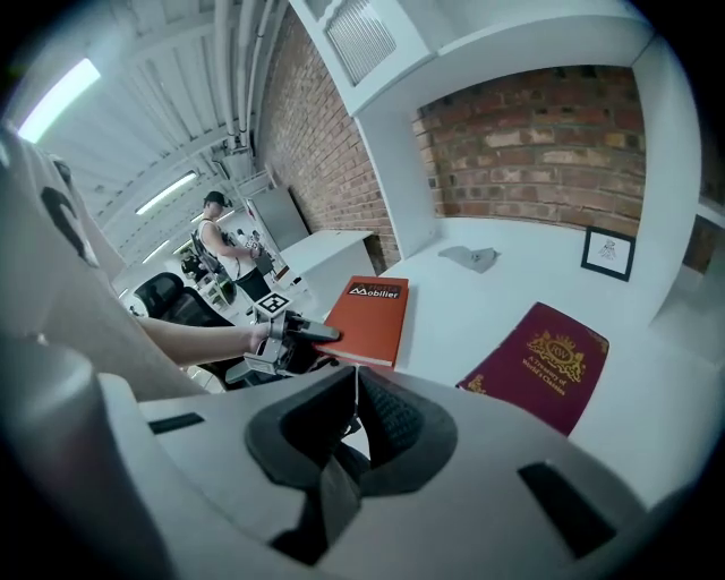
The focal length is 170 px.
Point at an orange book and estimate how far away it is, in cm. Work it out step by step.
Position in the image: (370, 320)
Opposite edges: (331, 310), (402, 325)
Size in the image = sqrt((402 - 331)**2 + (325 - 310)**2) = 73 px
Physical size ~ 16.9 cm
Distance = focal length * physical size / size in the image = 170 * 16.9 / 73 = 39.4 cm
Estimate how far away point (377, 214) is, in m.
1.085
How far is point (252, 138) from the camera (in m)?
2.048
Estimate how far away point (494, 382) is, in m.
0.176
